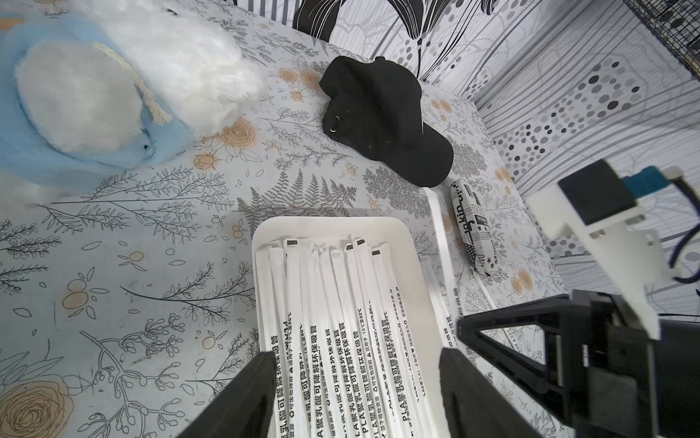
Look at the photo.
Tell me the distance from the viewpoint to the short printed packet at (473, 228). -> 0.393 m
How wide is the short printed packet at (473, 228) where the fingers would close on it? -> 0.049 m
